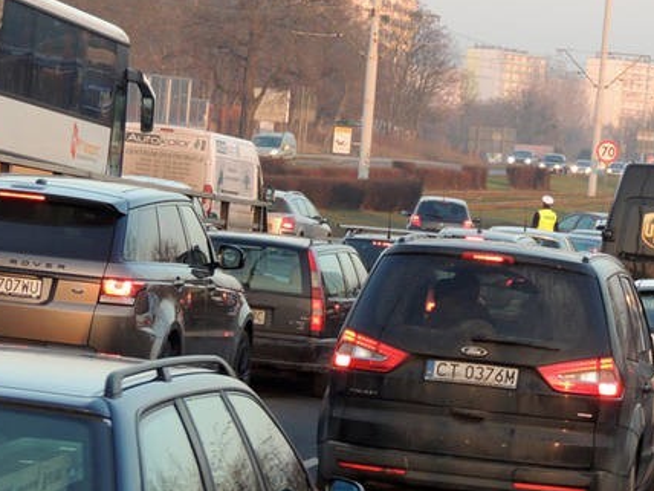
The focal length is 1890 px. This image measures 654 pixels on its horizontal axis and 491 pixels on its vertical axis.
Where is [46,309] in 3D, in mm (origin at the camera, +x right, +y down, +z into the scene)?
(-1942, 446, 13249)

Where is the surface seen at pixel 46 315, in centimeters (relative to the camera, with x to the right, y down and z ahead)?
(-194, 49, 1325)

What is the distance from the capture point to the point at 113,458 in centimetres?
442

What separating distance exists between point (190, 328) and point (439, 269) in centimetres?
433

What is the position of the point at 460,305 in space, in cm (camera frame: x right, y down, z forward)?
(77, 34, 1084)

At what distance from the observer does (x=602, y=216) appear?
168ft

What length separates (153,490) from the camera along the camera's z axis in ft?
14.9

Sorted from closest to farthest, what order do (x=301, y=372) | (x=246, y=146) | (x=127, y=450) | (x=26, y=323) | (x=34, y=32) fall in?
(x=127, y=450) → (x=26, y=323) → (x=301, y=372) → (x=34, y=32) → (x=246, y=146)

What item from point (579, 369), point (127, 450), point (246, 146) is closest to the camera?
point (127, 450)

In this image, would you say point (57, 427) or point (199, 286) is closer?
point (57, 427)

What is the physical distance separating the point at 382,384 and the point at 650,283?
6819mm

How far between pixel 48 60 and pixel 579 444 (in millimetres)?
16843

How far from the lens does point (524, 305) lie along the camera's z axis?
35.3 ft

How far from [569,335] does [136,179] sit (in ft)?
51.3

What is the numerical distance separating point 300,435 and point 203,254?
68.3 inches

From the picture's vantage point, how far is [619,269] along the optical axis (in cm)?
1172

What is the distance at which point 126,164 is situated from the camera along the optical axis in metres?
37.8

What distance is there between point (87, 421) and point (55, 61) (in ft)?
73.4

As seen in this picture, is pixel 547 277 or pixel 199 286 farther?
pixel 199 286

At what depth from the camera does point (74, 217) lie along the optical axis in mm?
13456

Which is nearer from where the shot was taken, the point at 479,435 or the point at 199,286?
the point at 479,435

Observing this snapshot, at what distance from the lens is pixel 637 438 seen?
10970mm

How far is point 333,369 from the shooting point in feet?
35.7
